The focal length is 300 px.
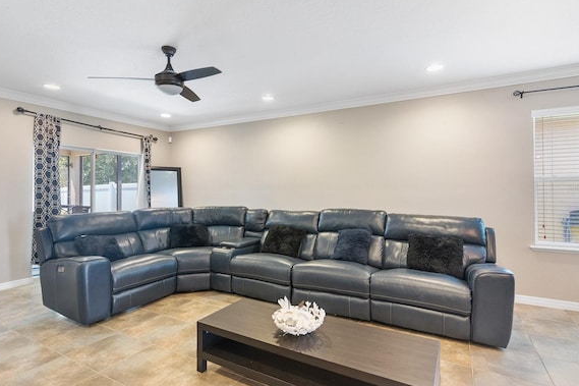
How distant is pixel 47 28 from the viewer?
8.04 ft

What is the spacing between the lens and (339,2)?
223 cm

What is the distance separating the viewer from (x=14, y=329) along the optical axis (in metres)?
2.87

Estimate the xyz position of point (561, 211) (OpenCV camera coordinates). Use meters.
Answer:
(3.17, 0.21, 3.64)

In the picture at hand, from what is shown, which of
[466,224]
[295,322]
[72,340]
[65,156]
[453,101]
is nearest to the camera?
[295,322]

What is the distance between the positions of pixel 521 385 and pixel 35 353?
3746 mm

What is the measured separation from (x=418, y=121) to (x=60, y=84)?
4.87 meters

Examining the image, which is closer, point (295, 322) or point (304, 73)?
point (295, 322)

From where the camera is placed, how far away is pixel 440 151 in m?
4.17

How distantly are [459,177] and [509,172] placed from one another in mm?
532

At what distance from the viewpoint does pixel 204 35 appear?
264 centimetres

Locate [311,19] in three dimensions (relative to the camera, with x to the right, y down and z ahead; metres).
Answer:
(0.18, -1.43, 2.46)

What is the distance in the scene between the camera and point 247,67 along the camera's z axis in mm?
3416

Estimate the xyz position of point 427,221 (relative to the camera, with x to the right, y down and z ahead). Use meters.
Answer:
(1.60, 0.33, 3.56)

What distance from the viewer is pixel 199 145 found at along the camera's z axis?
6253 mm

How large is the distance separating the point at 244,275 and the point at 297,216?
1.12m

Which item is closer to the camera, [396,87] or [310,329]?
[310,329]

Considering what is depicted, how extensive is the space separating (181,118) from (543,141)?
568cm

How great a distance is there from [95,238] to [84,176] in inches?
86.1

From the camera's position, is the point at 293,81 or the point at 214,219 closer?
the point at 293,81

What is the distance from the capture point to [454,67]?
3.47 metres

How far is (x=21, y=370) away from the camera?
7.29ft

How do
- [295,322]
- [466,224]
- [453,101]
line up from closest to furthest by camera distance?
1. [295,322]
2. [466,224]
3. [453,101]
